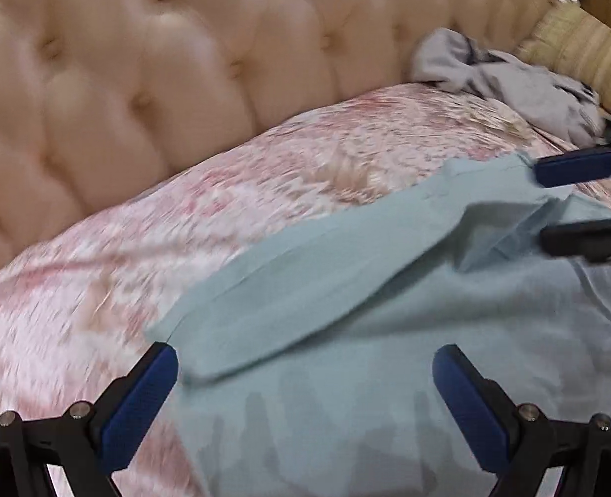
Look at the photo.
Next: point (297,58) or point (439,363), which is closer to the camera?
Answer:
point (439,363)
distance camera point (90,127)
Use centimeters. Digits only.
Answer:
28.5
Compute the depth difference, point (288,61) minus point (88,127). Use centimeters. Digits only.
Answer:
9.5
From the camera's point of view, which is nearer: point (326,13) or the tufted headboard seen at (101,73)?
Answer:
tufted headboard seen at (101,73)
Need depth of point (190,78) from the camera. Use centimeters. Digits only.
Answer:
32.4
